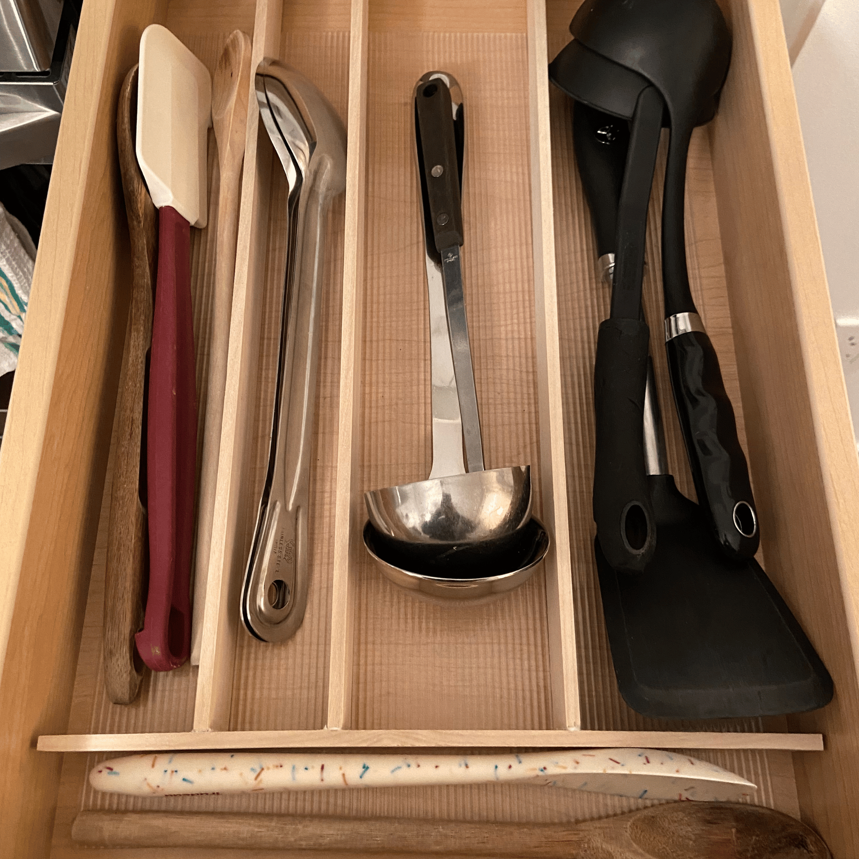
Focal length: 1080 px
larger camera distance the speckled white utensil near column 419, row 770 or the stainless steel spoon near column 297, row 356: stainless steel spoon
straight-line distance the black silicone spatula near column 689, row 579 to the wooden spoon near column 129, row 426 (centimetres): 29.2
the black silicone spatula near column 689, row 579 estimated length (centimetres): 30.2
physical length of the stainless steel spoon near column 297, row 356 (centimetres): 29.9
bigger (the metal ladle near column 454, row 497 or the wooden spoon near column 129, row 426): wooden spoon
